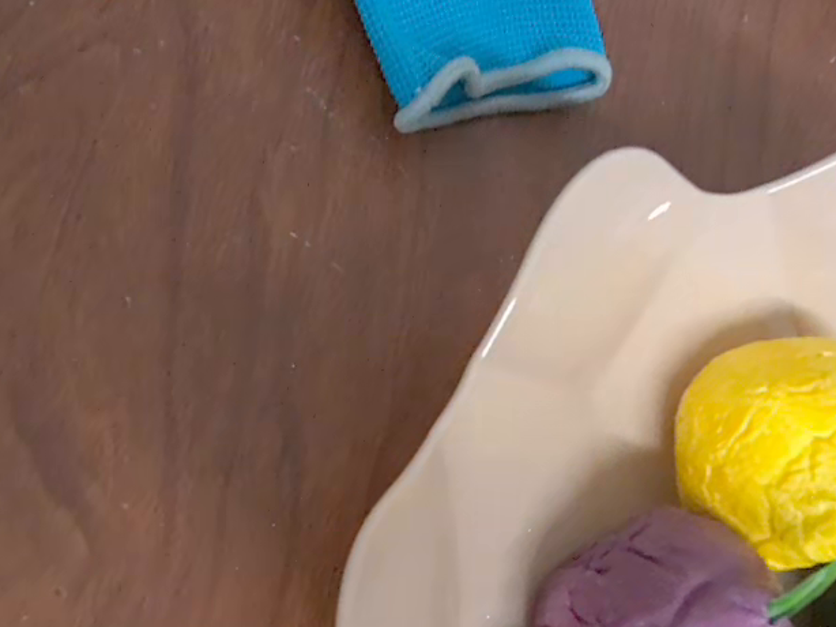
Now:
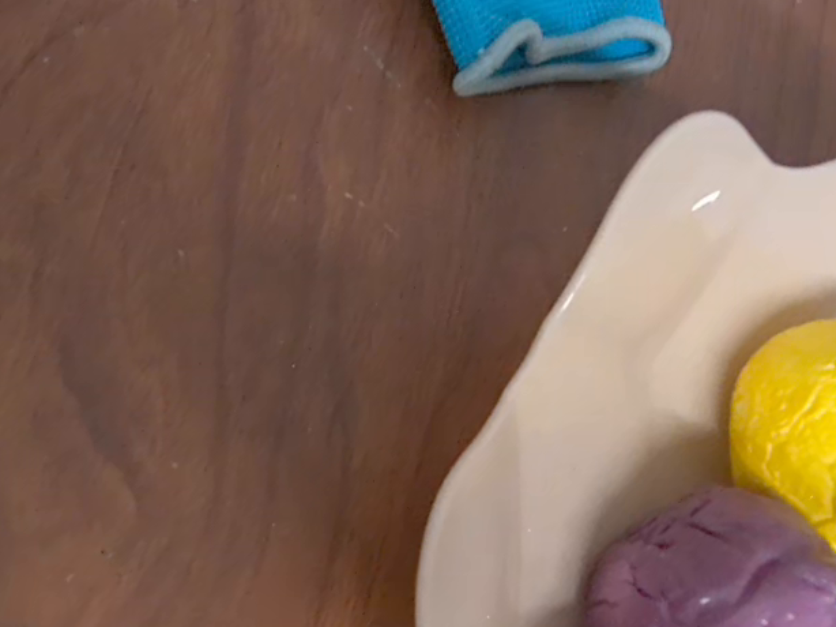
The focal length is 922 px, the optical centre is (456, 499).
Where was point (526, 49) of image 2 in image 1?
[464, 85]
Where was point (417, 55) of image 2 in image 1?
[359, 93]
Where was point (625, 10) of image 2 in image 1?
[564, 41]
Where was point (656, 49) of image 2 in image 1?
[598, 77]
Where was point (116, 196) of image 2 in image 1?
[63, 247]
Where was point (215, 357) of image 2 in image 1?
[164, 399]
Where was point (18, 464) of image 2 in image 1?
out of view
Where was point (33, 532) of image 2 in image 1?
out of view
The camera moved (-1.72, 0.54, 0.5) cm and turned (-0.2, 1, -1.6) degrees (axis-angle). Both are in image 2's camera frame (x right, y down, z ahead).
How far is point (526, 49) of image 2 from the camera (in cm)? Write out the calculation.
Match in image 1: (464, 85)
Lens distortion: small, but non-square pixels can throw off triangulation
Estimated depth: about 23.9 cm
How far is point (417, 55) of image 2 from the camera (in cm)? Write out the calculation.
Match in image 1: (359, 93)
Lens distortion: small, but non-square pixels can throw off triangulation
Estimated depth: about 24.3 cm
